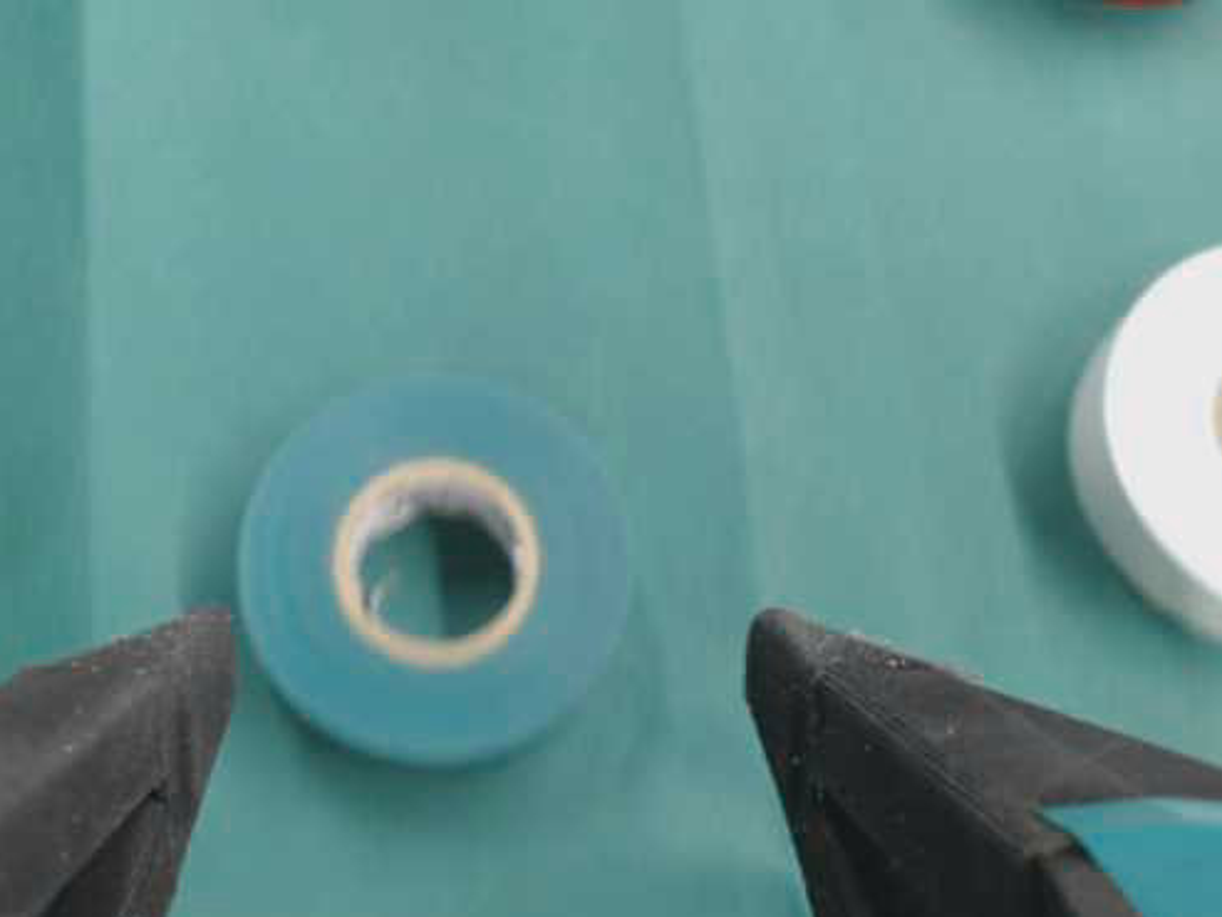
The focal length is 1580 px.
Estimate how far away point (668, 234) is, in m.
0.325
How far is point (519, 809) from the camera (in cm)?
29.0
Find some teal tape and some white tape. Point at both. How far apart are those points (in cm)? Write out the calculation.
Teal tape: at (437, 566), depth ≈ 30.3 cm
White tape: at (1176, 447), depth ≈ 29.4 cm
Offset in the image plane ≈ 14.0 cm
Depth offset = 30.3 − 29.4 = 0.9 cm
Distance = √(offset in the image plane² + depth offset²) = √(14.0² + 0.9²) = 14.0 cm
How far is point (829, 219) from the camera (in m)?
0.327
